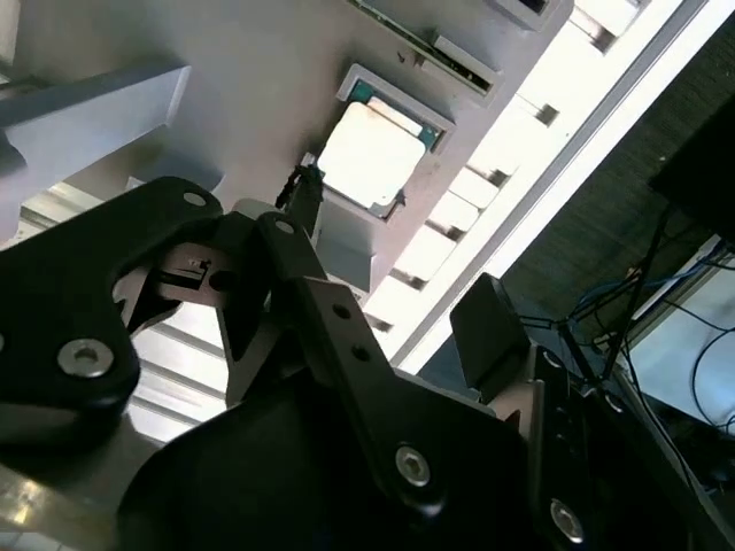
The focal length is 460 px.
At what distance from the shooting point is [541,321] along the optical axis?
1.23 meters

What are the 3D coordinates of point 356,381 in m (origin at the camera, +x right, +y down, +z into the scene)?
(-0.002, 0.018, 0.075)

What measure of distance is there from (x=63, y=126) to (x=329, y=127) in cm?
12.2

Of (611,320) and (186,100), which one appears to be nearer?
(186,100)

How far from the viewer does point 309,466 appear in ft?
0.22

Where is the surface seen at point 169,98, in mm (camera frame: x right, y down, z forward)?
(-94, -83, 217)

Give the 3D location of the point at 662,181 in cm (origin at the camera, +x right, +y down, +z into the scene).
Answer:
(71.1, -21.6, 108.1)

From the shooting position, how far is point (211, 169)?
9.57 inches

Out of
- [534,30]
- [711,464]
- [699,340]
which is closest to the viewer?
[534,30]

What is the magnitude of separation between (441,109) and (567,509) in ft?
0.63

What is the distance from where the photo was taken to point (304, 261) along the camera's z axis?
105 mm

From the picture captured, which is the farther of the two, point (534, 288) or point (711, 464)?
point (711, 464)

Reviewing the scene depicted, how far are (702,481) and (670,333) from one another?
2.712ft

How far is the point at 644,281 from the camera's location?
3.474 feet

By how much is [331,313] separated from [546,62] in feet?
0.63

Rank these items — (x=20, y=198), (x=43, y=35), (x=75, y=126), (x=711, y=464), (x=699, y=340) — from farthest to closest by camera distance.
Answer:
(x=711, y=464)
(x=699, y=340)
(x=43, y=35)
(x=75, y=126)
(x=20, y=198)

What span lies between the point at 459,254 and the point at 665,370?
125.3cm

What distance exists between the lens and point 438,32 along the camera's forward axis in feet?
0.68

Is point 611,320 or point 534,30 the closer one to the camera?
point 534,30

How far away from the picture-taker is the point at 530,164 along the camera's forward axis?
24.4 cm

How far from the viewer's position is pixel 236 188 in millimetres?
249

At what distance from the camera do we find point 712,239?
0.90m

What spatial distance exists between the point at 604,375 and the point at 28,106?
107.4cm
